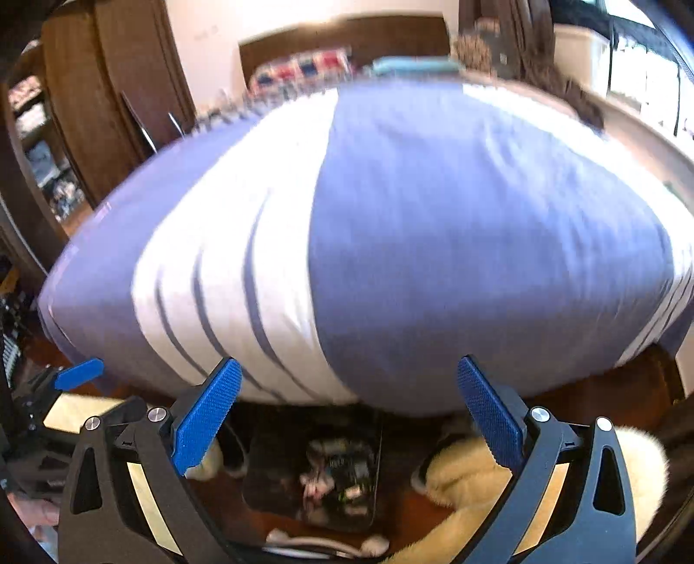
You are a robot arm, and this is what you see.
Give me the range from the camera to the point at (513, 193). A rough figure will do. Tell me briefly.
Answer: The z-distance from the camera to the point at (513, 193) is 193mm.
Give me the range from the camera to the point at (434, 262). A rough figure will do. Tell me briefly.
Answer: The z-distance from the camera to the point at (434, 262) is 177mm.
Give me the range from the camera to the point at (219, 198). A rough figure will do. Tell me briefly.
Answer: The z-distance from the camera to the point at (219, 198) is 286mm.
